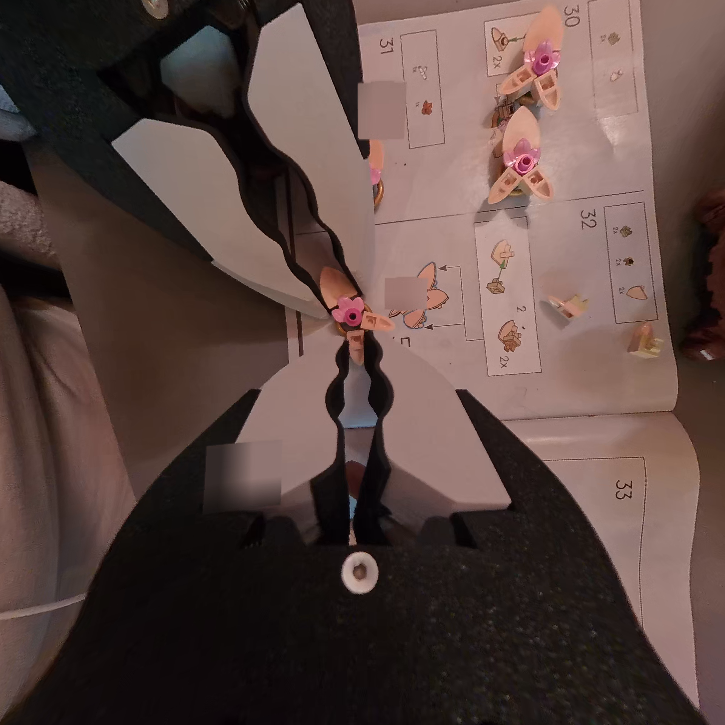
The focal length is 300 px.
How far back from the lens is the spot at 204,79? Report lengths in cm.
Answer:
About 10.1 centimetres.
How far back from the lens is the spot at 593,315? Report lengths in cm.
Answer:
About 14.1 centimetres.
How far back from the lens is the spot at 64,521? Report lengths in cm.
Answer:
About 14.8 centimetres.
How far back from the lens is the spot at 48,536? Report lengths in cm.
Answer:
About 12.6 centimetres.
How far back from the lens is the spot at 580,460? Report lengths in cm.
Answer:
About 13.7 centimetres.
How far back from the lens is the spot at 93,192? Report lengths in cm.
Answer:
About 16.8 centimetres.
